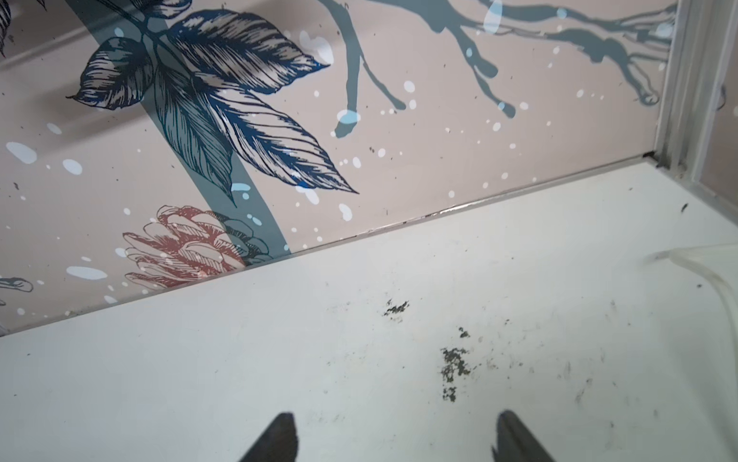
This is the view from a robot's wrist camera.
- the point at column 86, row 106 farther than the point at column 178, row 421 by: 0.120 meters
- spatial distance the point at column 150, row 55 to the point at column 178, row 278: 0.336 meters
- sensor-to-point at column 704, row 25 distance: 0.317 meters
- the point at column 178, row 278 distance from viewpoint: 0.599 meters
- measured distance the point at column 704, row 25 to the point at column 134, row 33: 0.633 meters
